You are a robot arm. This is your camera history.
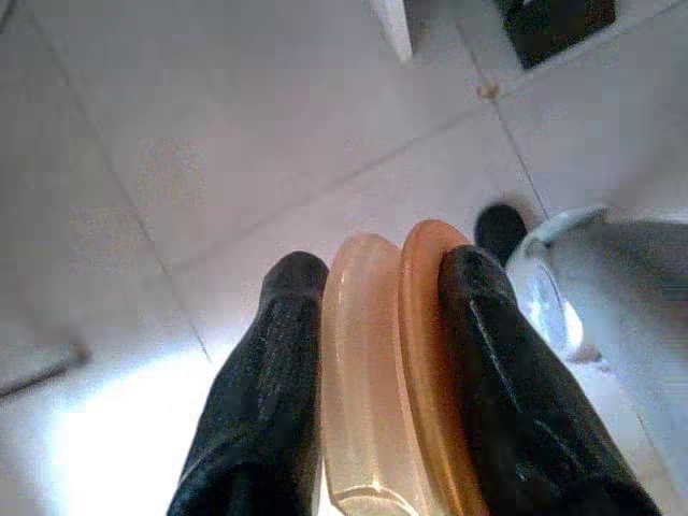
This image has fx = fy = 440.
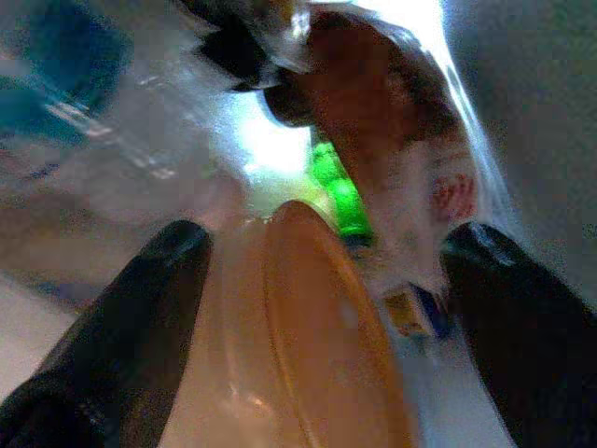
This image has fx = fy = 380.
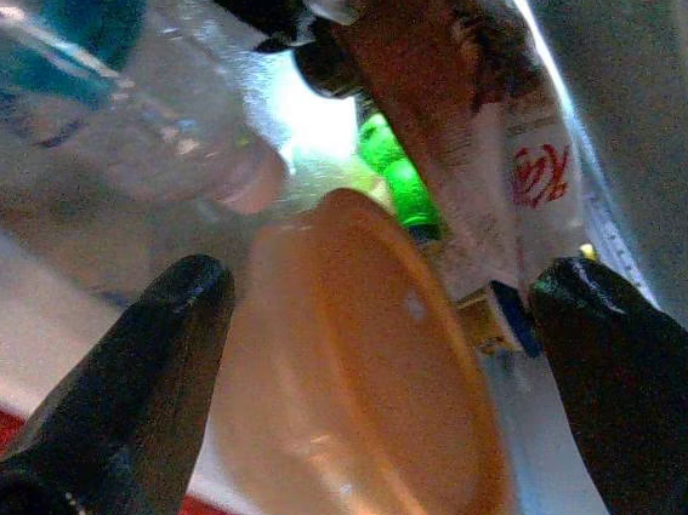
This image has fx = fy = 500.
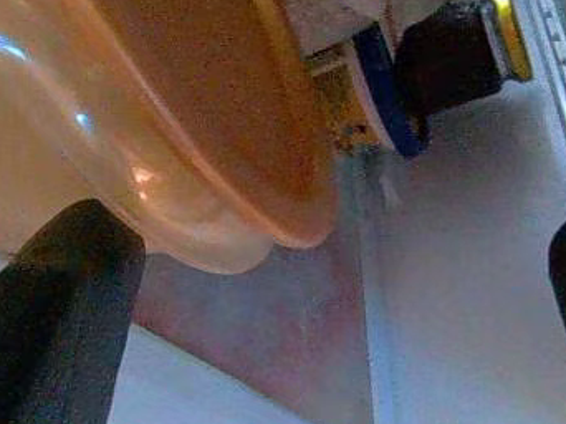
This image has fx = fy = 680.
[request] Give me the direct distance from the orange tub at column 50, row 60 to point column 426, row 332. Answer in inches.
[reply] 12.5 inches
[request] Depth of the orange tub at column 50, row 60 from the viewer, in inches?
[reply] 3.5 inches
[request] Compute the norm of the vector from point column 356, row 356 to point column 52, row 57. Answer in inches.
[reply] 10.7 inches
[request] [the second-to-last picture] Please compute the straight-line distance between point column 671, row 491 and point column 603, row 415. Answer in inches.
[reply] 0.6 inches
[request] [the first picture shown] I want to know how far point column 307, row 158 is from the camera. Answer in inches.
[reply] 25.3 inches
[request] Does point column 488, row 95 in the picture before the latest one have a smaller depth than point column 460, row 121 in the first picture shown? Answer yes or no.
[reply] yes
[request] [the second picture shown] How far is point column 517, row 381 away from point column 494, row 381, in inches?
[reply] 0.3 inches
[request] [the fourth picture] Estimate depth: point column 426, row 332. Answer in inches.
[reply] 14.8 inches
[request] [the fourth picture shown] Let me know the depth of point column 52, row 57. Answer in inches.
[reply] 3.5 inches
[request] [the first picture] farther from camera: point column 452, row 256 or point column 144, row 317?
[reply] point column 144, row 317
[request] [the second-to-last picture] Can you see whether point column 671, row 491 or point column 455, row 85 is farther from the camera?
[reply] point column 455, row 85
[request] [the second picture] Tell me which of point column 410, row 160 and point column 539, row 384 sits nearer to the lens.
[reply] point column 539, row 384
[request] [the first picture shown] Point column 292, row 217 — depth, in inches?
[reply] 26.0 inches
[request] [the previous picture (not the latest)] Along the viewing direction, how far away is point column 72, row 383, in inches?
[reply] 2.5 inches
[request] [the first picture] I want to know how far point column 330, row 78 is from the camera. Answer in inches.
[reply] 24.5 inches
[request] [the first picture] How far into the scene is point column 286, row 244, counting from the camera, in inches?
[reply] 26.4 inches
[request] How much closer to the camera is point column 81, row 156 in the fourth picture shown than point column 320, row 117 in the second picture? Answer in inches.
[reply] 10.1 inches
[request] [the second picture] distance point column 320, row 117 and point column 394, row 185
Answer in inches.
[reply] 3.7 inches
